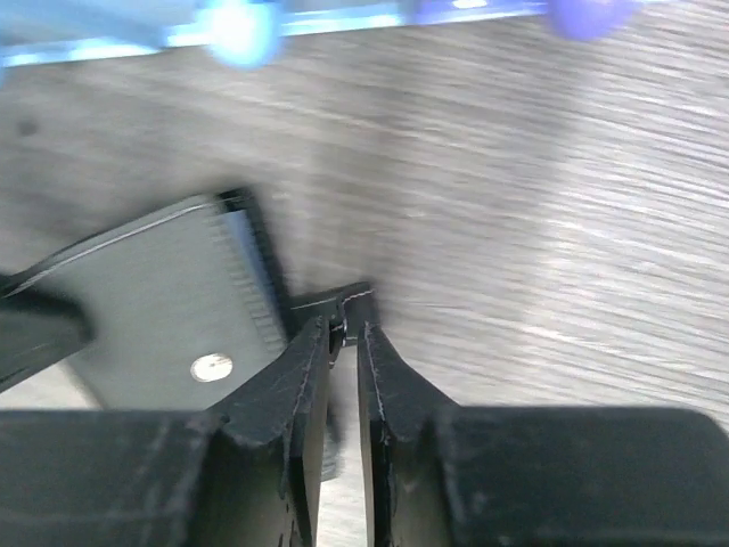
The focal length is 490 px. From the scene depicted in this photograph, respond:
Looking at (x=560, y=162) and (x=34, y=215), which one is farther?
(x=34, y=215)

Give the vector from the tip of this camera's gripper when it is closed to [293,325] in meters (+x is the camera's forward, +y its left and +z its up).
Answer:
(0.024, 0.018, -0.001)

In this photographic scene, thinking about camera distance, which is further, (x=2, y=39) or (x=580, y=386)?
(x=580, y=386)

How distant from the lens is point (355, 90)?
5.87 inches

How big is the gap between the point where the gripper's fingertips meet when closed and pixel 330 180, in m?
0.048

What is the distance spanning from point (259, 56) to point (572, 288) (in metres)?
0.116

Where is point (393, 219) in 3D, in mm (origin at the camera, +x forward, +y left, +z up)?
(159, -9, 17)

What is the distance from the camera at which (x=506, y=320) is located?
0.542 ft

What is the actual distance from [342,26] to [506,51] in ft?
0.157

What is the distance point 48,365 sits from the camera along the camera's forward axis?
14.9 cm

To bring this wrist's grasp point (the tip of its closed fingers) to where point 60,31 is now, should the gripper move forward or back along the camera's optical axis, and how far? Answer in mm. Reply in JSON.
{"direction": "back", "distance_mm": 25}

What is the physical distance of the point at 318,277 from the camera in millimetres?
168

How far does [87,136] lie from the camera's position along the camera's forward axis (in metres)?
0.162

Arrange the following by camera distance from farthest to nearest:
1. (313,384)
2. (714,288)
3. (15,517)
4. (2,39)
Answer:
(714,288) → (2,39) → (313,384) → (15,517)

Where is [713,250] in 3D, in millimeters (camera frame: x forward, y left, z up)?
(152, -107, 7)

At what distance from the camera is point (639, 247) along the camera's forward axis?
0.154m

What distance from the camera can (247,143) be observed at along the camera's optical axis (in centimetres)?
15.7

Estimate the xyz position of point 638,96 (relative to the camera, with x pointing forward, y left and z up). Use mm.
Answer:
(142, -78, 51)

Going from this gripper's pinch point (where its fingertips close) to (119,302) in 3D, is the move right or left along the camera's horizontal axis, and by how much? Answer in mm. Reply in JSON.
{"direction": "left", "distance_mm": 70}

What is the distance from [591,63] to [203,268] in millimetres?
127

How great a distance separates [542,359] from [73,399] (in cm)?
18.0

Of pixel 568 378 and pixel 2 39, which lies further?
pixel 568 378

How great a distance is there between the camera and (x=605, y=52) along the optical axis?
0.140 m

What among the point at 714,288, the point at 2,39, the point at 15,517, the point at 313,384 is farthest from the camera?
the point at 714,288

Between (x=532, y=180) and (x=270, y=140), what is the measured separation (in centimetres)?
8.2

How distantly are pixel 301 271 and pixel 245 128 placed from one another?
1.96 inches

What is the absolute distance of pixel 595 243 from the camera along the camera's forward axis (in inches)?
6.09
